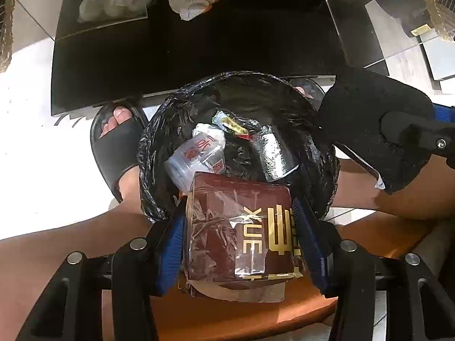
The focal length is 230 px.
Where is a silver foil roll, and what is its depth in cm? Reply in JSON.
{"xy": [277, 162], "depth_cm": 37.3}
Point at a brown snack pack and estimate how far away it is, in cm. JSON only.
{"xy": [241, 242], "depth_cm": 9.2}
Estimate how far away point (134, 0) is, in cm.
28.1
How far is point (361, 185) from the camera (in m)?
0.317
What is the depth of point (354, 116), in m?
0.121
